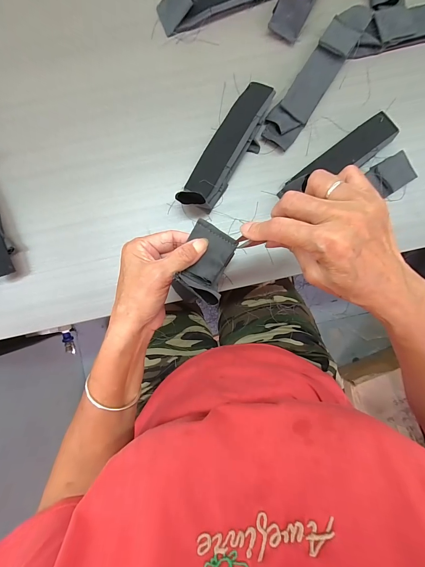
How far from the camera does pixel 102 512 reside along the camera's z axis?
0.179m

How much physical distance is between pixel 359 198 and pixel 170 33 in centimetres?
39.5

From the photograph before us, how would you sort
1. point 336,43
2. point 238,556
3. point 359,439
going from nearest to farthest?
1. point 238,556
2. point 359,439
3. point 336,43

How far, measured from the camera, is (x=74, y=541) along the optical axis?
16.6 cm

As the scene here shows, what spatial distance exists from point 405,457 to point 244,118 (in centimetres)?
41.1

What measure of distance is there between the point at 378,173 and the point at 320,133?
0.335 ft

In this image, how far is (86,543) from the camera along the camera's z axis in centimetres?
16.5

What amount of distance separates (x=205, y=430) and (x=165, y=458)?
0.040 metres

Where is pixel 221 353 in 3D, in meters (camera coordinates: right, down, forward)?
(0.014, 0.109, 0.407)

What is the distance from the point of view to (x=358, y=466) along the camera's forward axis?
0.618ft

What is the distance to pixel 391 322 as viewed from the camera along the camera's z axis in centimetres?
21.6

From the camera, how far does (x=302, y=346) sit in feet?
1.456

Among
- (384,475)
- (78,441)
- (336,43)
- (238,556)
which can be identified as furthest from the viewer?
(336,43)

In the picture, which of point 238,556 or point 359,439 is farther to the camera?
point 359,439

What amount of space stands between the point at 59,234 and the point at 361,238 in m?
0.390

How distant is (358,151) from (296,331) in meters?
0.289

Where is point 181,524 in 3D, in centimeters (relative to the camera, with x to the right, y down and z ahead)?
(-1.9, 15.2, 16.6)

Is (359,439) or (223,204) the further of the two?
(223,204)

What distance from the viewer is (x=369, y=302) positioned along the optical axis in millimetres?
210

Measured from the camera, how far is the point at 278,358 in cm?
38.3

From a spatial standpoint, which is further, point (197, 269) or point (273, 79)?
point (273, 79)

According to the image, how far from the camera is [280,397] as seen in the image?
0.977 feet

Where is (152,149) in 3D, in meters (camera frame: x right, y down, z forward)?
(-0.090, -0.199, 0.389)
